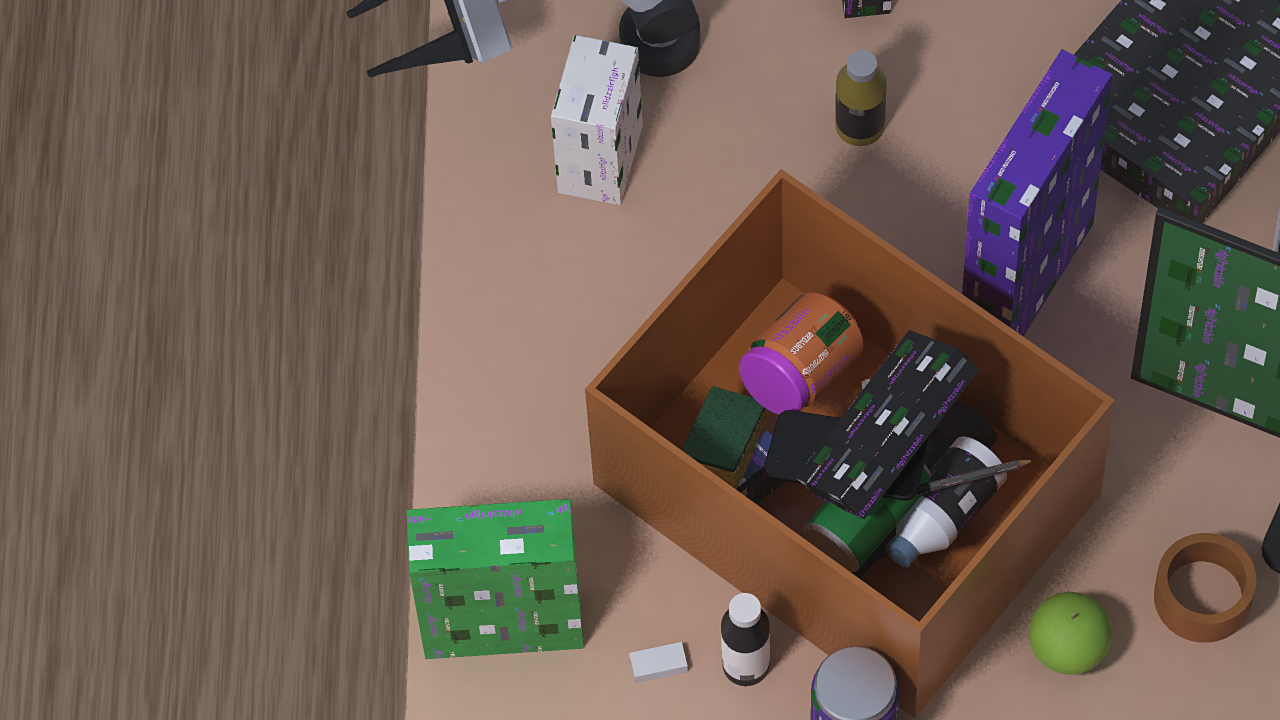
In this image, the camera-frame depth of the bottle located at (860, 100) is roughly 4.7 meters.
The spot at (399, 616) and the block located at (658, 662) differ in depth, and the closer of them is the block located at (658, 662).
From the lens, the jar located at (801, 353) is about 4.5 meters away.
